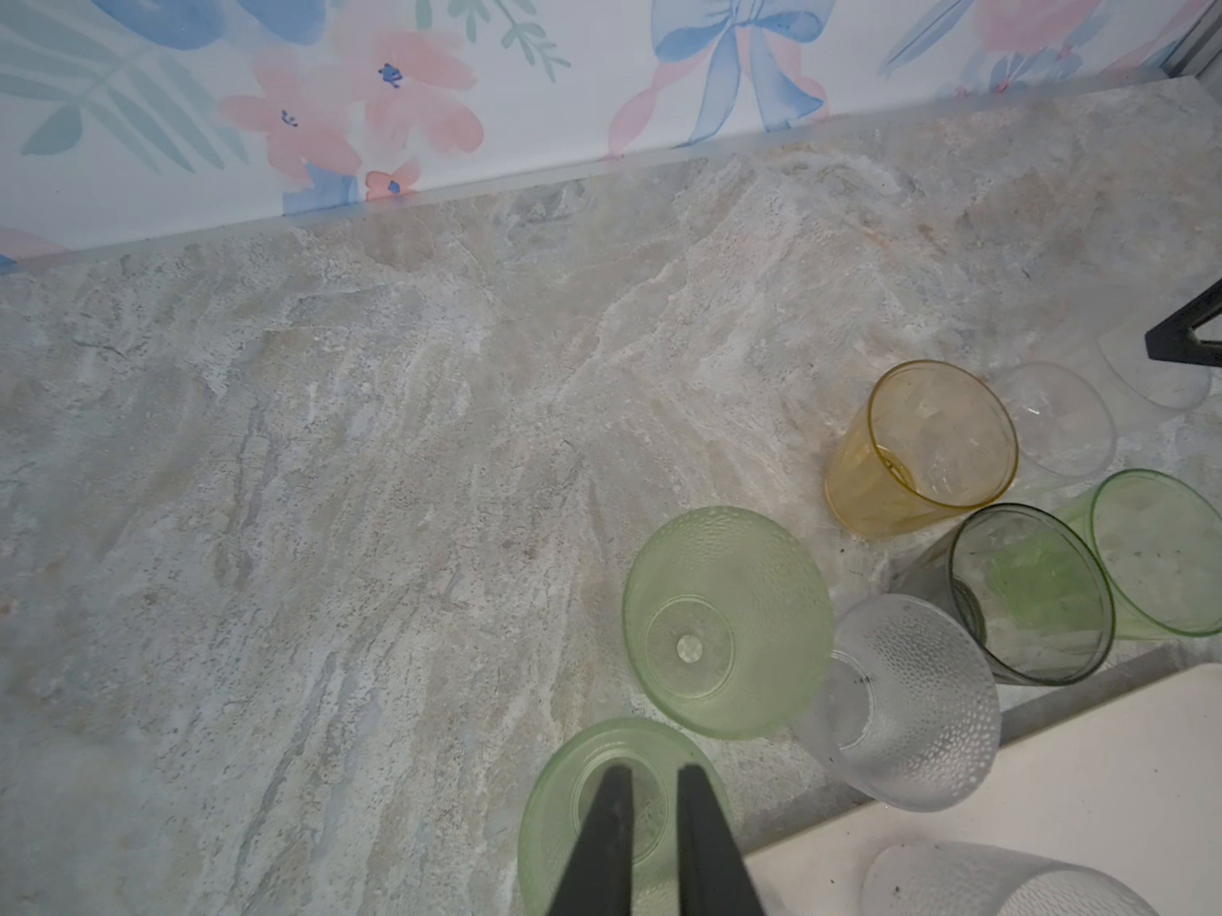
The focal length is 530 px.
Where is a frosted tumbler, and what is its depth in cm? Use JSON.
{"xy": [949, 895], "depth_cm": 18.8}
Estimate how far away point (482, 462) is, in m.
0.309
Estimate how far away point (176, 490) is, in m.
0.286
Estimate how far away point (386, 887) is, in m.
0.235
